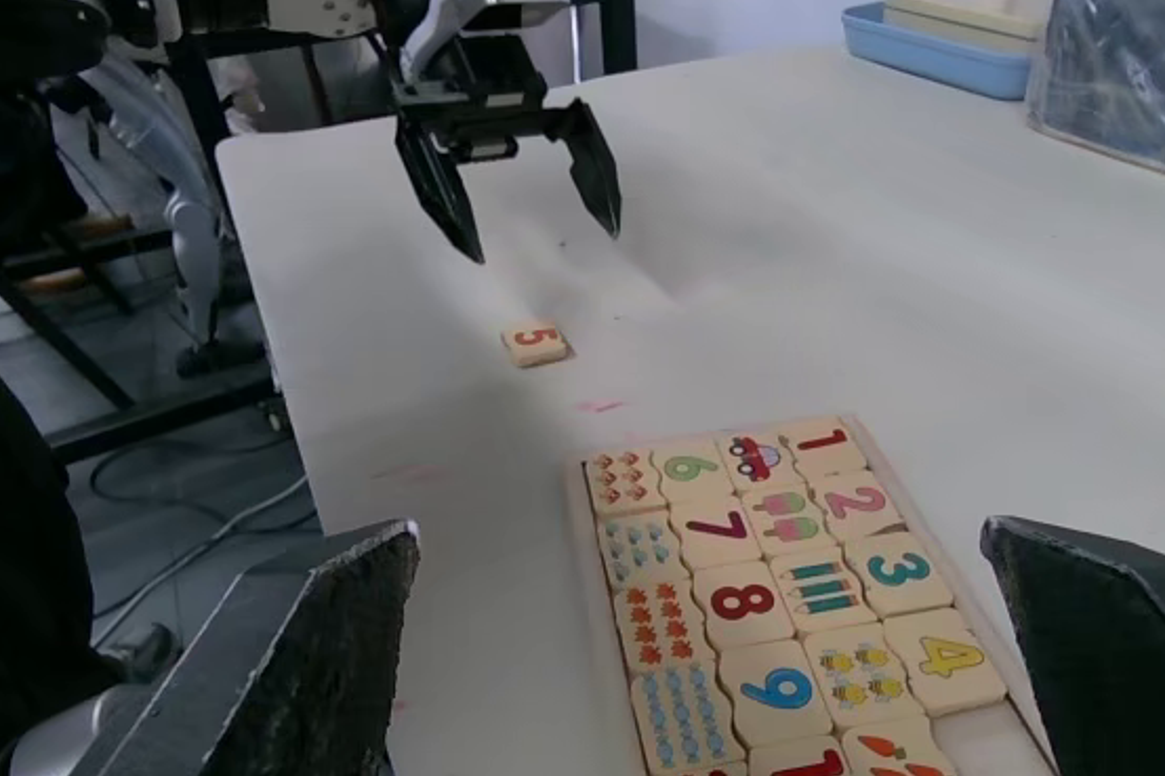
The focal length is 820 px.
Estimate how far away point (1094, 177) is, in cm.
54.7
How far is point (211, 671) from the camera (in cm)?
6.3
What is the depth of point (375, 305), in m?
0.464
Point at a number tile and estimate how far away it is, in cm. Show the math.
Position in the image: (951, 671)
Edge pixels: (919, 614), (969, 707)
Apparent size = √((969 - 919)² + (707 - 614)²) = 106 px
True size ≈ 3.4 cm
Depth = focal length · true size / apparent size = 820 · 3.4 / 106 = 26.3 cm
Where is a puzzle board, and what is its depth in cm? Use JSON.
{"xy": [825, 734], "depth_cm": 23.8}
